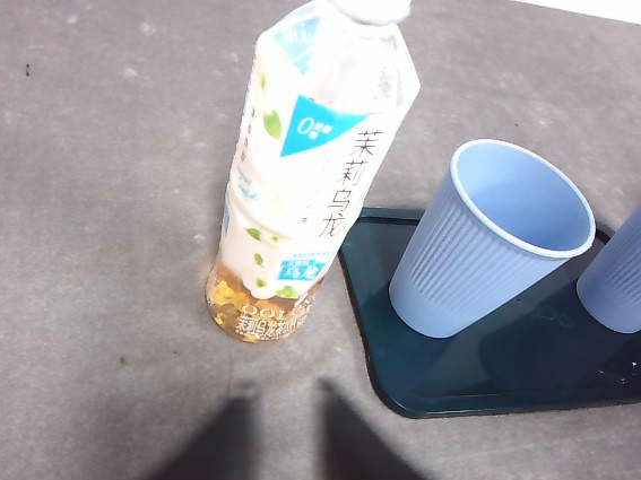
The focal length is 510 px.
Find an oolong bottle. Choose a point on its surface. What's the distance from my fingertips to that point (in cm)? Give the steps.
Where the fingertips would meet: pixel (291, 394), depth ≈ 12.3 cm
Oolong bottle: pixel (308, 181), depth ≈ 20.3 cm
Ahead = object depth − fingertip depth = 20.3 − 12.3 = 8.0 cm
Right of the fingertips ≈ 0.7 cm
Down from the fingertips ≈ -6.6 cm
Straight-line distance = √(ahead² + right² + down²) = √(8.0² + 0.7² + (-6.6)²) = 10.4 cm
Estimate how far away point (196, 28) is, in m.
0.484
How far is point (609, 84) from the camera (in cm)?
65.3
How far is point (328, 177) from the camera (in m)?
0.203
